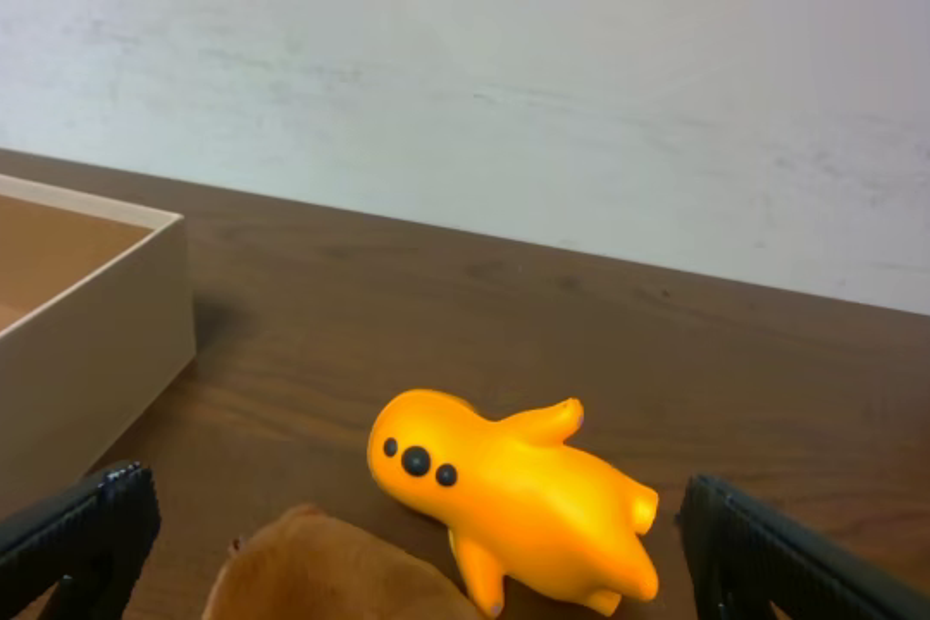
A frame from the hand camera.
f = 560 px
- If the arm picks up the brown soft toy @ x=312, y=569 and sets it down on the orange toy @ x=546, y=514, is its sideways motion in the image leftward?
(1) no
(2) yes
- (1)
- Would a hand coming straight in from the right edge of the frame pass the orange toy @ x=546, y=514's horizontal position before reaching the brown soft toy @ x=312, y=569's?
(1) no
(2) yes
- (2)
